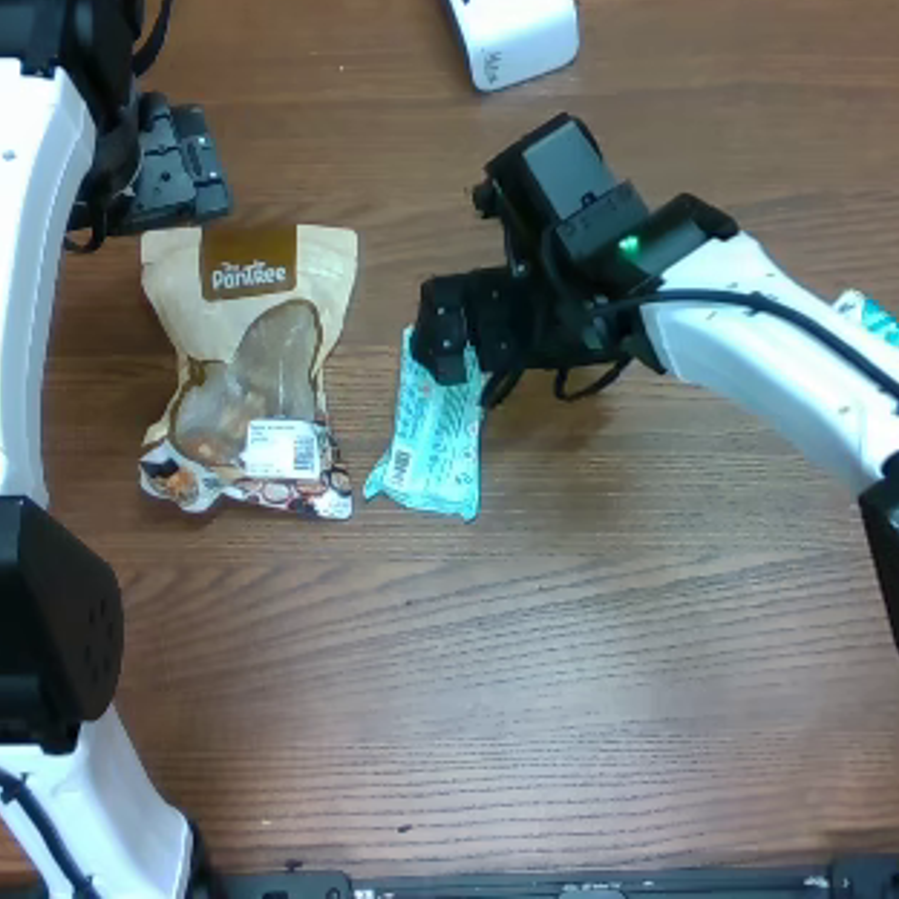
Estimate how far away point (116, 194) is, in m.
0.678
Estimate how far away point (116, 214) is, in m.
0.696
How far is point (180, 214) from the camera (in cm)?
72.0
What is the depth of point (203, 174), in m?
0.734
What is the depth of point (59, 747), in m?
0.511
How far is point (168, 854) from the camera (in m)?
0.664
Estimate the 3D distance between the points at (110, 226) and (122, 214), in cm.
1.3
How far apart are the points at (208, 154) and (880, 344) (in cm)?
39.2
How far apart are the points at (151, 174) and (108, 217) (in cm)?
3.3
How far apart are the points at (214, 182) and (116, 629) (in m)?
0.292
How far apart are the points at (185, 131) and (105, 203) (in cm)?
8.4
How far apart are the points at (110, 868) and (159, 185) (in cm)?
34.4
